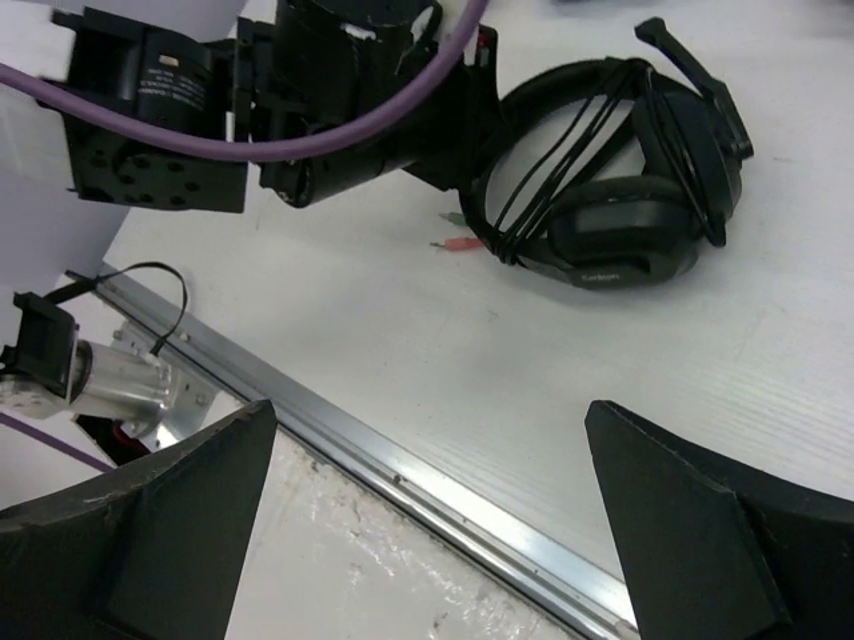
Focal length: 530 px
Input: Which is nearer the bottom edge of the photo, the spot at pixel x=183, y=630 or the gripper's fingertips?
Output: The spot at pixel x=183, y=630
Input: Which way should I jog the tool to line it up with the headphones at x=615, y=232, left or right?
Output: Right
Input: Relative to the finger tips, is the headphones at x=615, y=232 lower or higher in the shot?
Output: Higher
